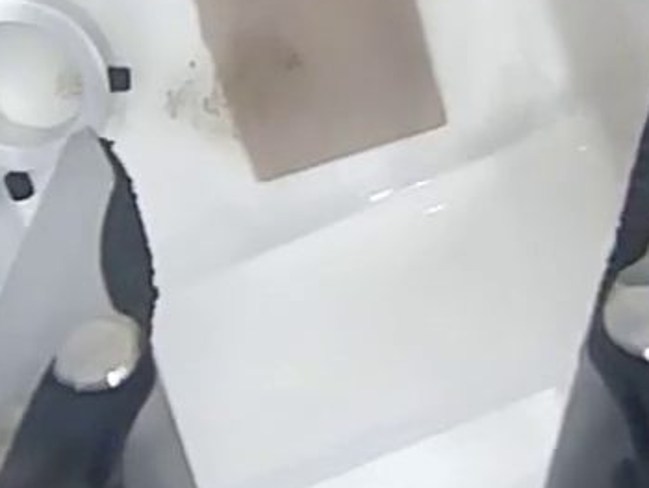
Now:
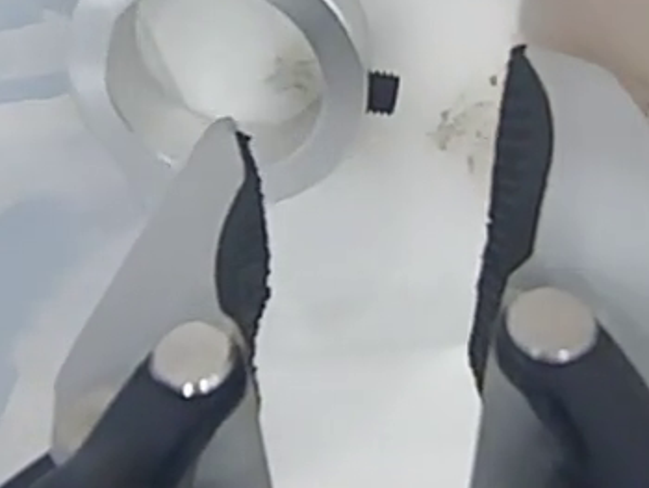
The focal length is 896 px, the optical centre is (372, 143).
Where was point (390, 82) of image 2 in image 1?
[123, 72]
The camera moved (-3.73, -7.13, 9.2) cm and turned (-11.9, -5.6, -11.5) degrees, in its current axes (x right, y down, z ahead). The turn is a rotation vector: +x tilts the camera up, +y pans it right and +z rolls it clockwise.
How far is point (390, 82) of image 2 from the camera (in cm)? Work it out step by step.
In image 1: (123, 72)
Lens distortion: small
With the camera's turn undone = (123, 72) rotated by (11.9, 5.6, 11.5) degrees = (244, -158)
Shift in y = -158 - 82 = -240 px
Pixels from centre = -158 - 143 = -301 px
Depth = (focal length * move down - pixels from centre * move ahead) / shift = (896 * (-7.13) - (-301) * 9.2) / (-240) = (-6388.48 - (-2769.2)) / (-240) = -3619.28 / (-240) = 15.1 cm
